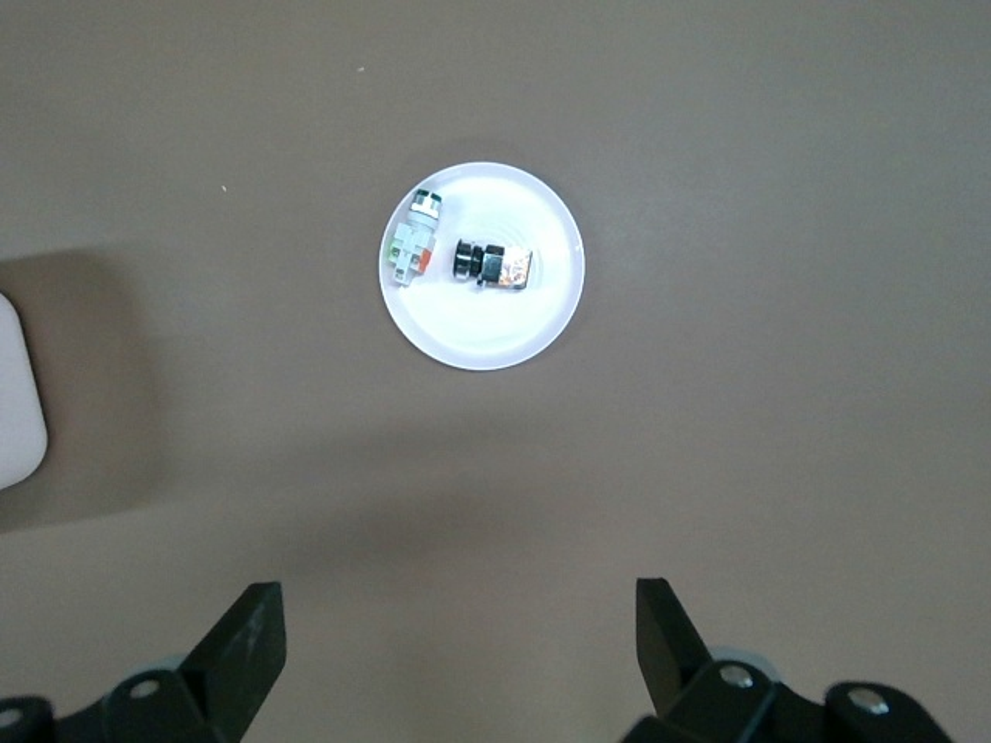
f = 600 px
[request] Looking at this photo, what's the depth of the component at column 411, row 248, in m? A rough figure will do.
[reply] 0.52 m
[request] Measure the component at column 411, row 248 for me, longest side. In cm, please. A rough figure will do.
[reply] 8 cm
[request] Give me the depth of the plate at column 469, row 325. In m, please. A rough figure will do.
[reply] 0.56 m
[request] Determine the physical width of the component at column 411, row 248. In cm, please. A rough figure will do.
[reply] 3 cm
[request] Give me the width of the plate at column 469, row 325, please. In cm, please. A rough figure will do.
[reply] 18 cm
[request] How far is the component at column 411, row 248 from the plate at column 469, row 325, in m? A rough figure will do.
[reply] 0.09 m
